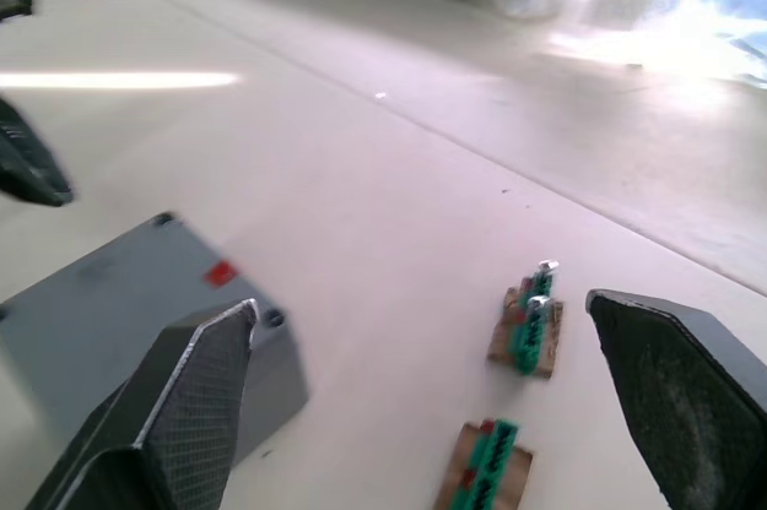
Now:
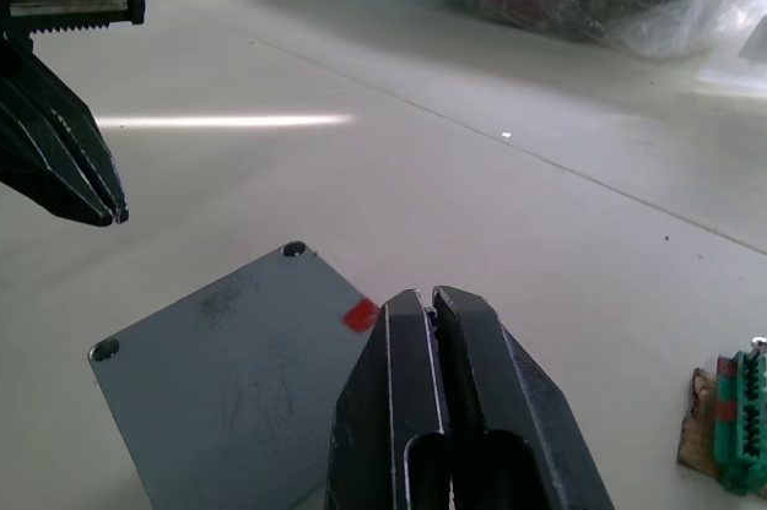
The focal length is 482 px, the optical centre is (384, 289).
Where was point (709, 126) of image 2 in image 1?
[554, 87]
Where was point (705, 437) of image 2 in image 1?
[507, 339]
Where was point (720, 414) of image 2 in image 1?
[518, 322]
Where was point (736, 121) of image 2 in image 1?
[576, 82]
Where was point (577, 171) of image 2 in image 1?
[439, 129]
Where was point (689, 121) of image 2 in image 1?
[538, 82]
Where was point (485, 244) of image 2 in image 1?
[356, 197]
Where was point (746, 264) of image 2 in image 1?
[561, 206]
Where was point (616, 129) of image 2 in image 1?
[477, 89]
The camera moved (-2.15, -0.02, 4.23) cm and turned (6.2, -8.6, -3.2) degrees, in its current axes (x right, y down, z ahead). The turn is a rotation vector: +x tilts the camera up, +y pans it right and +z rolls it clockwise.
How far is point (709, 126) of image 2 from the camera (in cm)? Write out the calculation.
Match in image 1: (554, 87)
Lens distortion: too large to triangulate
Depth ≈ 29.8 cm
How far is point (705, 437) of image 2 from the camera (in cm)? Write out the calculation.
Match in image 1: (507, 339)
Lens distortion: small
Corrected for the turn = (507, 339) rotated by (-6.2, 8.6, 3.2) degrees = (586, 406)
Disparity in x = 586 − 705 = -119 px
Pixels from centre = 586 − 384 = 202 px
Depth = (focal length × move right − pixels from centre × move ahead) / disparity = (482 × (-2.15) − 202 × 4.23) / (-119) = (-1036.3 − 854.46) / (-119) = -1890.76 / (-119) = 15.9 cm
